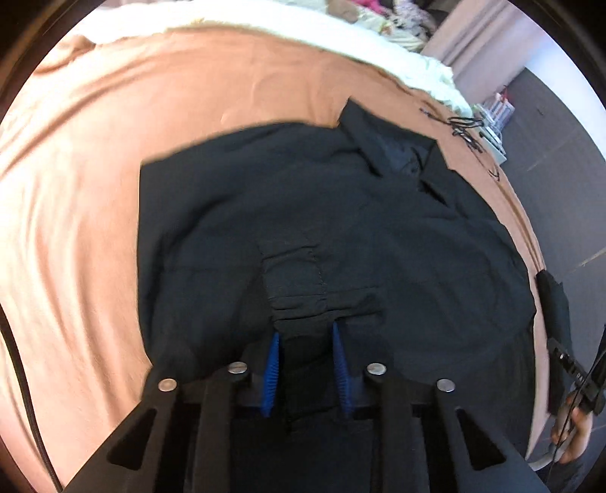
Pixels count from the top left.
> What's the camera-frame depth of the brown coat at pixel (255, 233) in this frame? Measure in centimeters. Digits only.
brown coat not found
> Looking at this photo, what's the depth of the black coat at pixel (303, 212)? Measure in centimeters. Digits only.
15.4
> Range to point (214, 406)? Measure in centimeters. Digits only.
5.7
